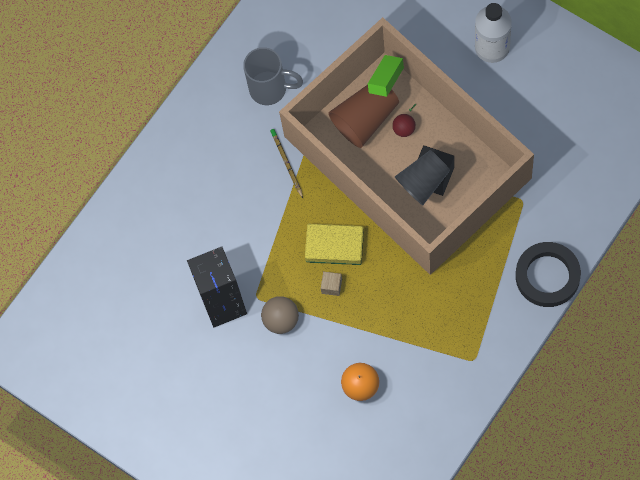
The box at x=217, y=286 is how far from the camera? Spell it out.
Three hundred forty-three centimetres.

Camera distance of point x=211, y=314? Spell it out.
Three hundred fifty-five centimetres.

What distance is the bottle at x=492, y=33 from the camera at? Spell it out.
Three hundred sixty-five centimetres.

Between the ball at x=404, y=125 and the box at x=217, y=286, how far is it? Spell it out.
Fifty centimetres.

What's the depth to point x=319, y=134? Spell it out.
Three hundred seventy-three centimetres.

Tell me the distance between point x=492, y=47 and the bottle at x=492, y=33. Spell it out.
Five centimetres.

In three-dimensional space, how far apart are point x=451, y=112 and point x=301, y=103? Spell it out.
Twenty-nine centimetres.

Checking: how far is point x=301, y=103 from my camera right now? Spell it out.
Three hundred sixty-four centimetres.

